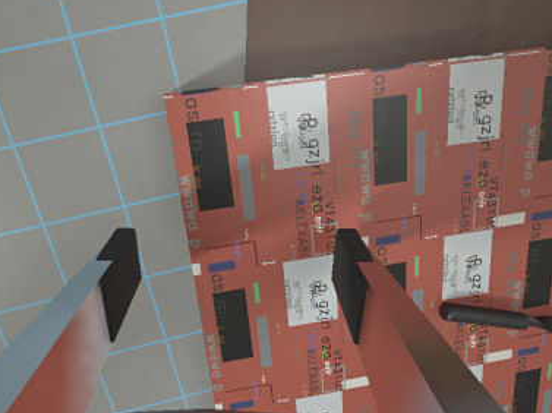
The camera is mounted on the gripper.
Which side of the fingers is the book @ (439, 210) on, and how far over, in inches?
From here, 2.9 in right.

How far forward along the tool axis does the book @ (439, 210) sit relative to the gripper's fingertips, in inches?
Around 0.6 in forward.

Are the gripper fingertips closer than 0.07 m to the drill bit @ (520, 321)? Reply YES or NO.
NO.

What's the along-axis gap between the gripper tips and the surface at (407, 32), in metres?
Around 0.044 m to go.

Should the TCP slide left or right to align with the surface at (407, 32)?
For the surface at (407, 32), it's right.

